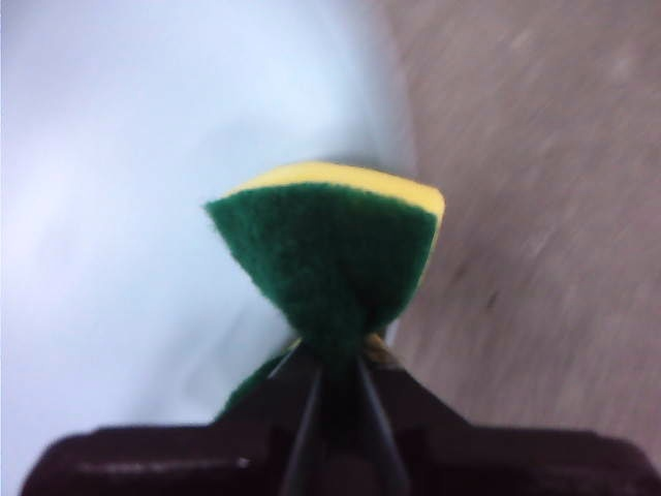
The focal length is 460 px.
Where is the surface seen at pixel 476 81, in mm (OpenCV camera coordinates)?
(89, -106, 300)

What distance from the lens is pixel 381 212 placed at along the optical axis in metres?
0.12

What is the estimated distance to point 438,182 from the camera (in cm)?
28.2

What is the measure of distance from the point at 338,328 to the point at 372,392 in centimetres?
2.2

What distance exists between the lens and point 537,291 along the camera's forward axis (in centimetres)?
27.9

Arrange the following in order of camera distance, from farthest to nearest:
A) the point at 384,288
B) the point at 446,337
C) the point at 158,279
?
the point at 446,337, the point at 158,279, the point at 384,288

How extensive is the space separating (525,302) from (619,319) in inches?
2.46

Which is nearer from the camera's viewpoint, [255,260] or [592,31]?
[255,260]

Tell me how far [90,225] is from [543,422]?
0.27 meters

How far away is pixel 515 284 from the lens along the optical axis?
0.909 ft

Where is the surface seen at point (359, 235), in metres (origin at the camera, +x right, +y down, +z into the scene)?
(0.005, -0.003, 0.114)

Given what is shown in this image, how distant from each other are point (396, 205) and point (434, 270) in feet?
0.52

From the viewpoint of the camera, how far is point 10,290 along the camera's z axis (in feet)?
0.73

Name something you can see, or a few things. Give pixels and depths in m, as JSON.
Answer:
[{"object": "cloth", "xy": [336, 249], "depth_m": 0.112}]

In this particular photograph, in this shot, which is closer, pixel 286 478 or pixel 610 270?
pixel 286 478

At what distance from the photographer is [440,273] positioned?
0.884 ft

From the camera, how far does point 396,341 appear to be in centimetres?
25.8

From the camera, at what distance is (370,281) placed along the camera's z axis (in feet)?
0.38
